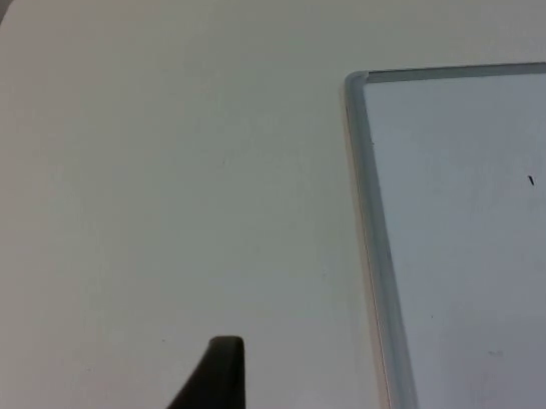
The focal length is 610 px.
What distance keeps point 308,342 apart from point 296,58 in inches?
12.66

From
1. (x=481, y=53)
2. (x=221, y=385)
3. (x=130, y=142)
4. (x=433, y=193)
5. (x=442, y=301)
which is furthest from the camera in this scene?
(x=481, y=53)

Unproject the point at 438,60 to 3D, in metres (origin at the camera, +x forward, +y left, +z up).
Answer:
(0.622, -0.165, 0.144)

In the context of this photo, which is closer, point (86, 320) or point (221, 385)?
point (221, 385)

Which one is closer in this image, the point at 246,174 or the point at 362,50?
the point at 246,174

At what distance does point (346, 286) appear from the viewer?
1.473ft

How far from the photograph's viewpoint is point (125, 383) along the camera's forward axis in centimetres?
40.4

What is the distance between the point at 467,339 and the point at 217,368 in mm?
352

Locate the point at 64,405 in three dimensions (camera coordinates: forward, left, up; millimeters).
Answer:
(395, 134, -129)

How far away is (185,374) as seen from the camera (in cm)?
40.7

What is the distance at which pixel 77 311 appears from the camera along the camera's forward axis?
0.44 metres

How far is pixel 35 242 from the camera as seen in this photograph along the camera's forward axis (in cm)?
48.0

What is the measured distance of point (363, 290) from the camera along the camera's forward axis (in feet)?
1.46

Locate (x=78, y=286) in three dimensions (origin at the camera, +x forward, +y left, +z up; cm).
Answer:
(45.3, 14.4, -6.0)

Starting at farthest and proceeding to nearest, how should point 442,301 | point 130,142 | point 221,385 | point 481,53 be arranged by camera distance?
point 481,53, point 130,142, point 442,301, point 221,385

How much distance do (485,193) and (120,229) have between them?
294mm

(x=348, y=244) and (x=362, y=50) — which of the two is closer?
(x=348, y=244)

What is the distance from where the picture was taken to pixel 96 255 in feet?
1.55

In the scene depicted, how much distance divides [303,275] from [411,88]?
0.24m

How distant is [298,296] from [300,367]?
0.181 feet

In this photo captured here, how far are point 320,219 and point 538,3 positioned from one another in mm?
394

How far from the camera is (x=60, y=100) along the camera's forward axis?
59.1 centimetres

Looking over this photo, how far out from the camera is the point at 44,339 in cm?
42.5
